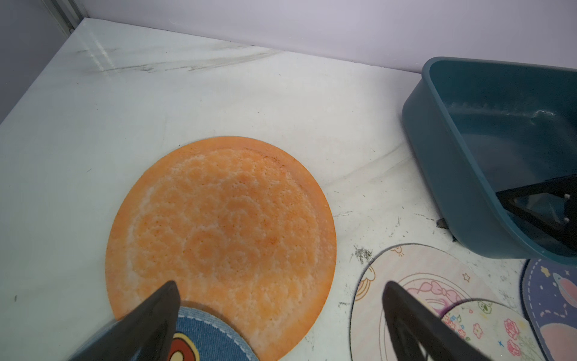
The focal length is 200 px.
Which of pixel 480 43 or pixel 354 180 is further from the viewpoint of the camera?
pixel 480 43

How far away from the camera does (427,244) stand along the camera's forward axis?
23.2 cm

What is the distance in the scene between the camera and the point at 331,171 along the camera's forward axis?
255 millimetres

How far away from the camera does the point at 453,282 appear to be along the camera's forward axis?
0.218 metres

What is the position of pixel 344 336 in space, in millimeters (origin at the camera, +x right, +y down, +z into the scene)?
(53, 133, 182)

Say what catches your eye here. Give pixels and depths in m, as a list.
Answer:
- orange coaster (221, 224): 0.200 m

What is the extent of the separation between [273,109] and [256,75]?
65 mm

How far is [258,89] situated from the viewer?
0.298 m

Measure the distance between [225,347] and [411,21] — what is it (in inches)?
18.63

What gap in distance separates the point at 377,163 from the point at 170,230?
0.253 m

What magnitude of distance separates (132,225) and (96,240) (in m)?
0.032

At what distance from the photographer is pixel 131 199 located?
0.639 feet

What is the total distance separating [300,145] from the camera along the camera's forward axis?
0.266 meters

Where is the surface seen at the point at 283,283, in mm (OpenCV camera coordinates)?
(-2, 91, 186)

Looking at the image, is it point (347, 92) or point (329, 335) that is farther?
point (347, 92)

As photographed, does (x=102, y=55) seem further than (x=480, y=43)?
No

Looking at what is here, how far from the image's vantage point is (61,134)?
220 mm

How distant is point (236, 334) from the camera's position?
0.162m
